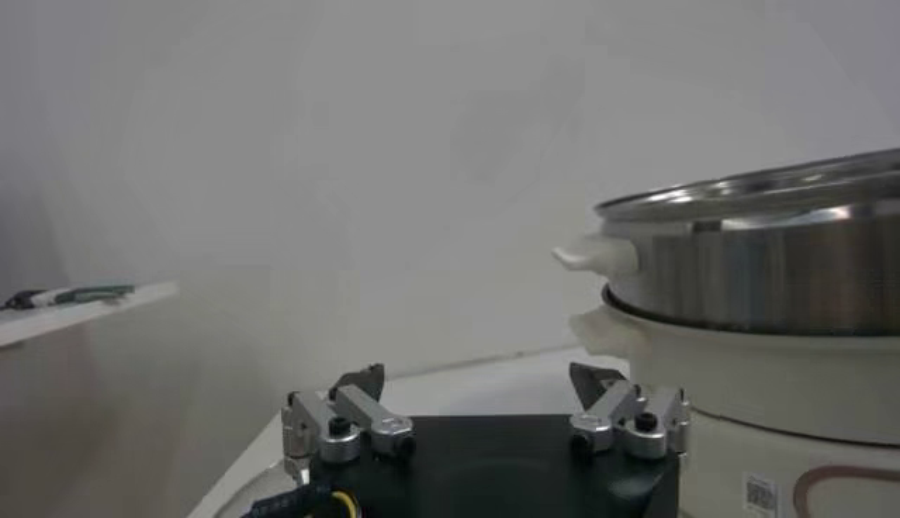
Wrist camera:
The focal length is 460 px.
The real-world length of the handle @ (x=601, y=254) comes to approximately 5.7 cm.
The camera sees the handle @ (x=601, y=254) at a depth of 30.6 cm.
